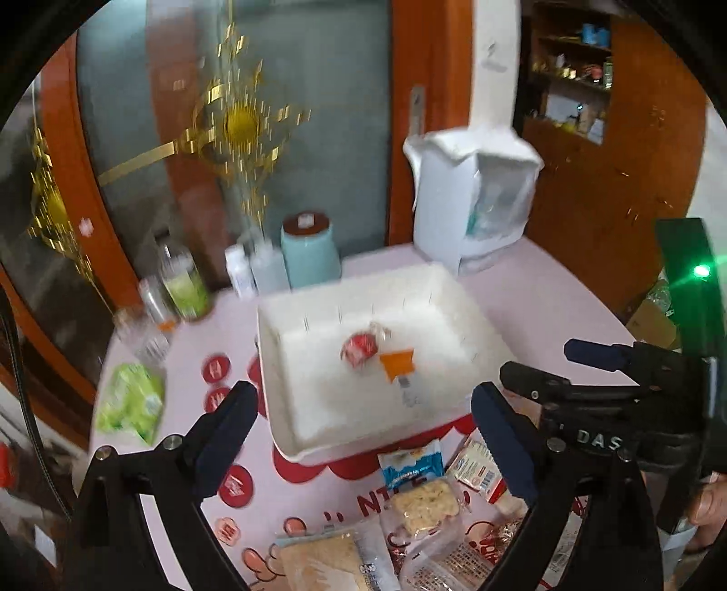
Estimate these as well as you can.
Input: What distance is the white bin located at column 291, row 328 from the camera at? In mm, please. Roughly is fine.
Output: 461
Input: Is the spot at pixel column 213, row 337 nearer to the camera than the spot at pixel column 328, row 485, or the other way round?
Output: spot at pixel column 328, row 485
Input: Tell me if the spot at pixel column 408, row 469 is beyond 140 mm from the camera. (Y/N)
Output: Y.
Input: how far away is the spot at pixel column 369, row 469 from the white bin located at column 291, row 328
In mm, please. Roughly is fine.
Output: 260
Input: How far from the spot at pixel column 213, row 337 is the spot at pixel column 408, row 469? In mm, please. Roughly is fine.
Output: 399
